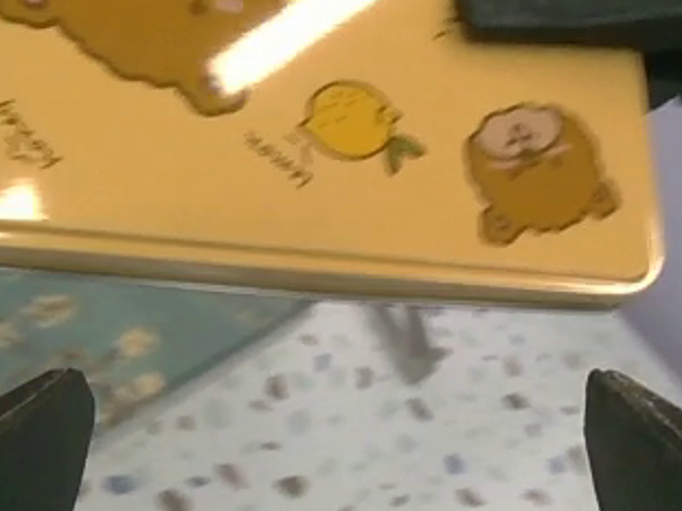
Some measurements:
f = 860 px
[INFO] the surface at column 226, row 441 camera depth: 20.8 in.
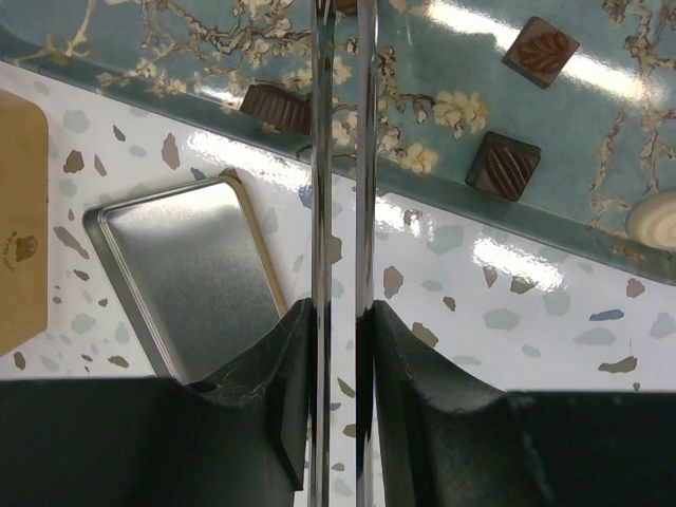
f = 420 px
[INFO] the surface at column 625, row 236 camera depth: 7.8 in.
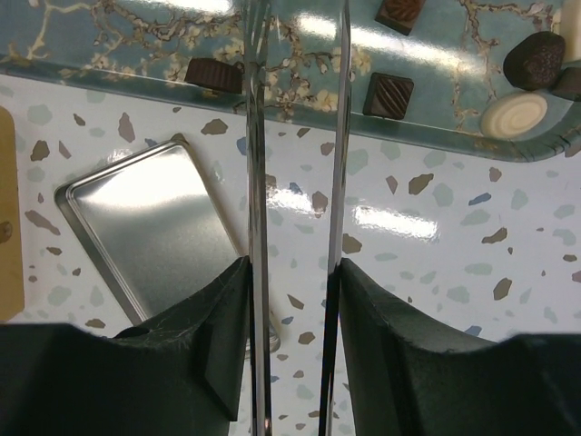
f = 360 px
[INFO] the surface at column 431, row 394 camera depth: 2.1 in.
